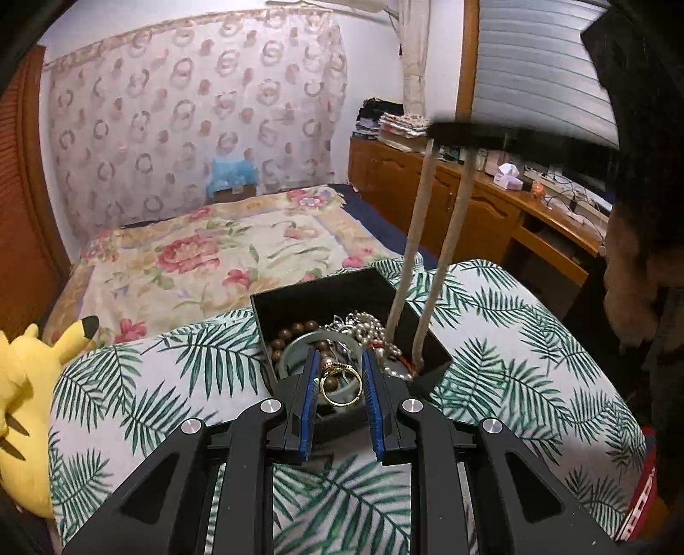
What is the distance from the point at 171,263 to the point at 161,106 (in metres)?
1.287

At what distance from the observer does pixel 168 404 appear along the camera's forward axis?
0.185 m

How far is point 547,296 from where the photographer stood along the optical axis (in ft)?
3.613

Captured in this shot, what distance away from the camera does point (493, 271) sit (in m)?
0.385

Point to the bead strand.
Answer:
(402,292)

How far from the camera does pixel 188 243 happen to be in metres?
0.926

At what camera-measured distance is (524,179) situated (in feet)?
3.805

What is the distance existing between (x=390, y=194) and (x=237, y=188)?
1.078m

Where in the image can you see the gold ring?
(340, 384)

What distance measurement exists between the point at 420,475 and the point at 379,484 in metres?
0.150

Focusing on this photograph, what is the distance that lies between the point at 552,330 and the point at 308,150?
1.994 m

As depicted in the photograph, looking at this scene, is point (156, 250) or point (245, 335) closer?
point (245, 335)

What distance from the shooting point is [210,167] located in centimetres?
158.1

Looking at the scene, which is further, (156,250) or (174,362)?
(156,250)

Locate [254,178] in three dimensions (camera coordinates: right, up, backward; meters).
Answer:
(-0.634, 0.810, -1.708)

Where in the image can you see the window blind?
(535, 64)

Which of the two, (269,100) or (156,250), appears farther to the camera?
(269,100)

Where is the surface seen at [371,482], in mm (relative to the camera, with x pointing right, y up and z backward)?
(22, -145, -160)

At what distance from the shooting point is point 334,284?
9.98 inches

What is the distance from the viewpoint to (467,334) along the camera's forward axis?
0.917 feet
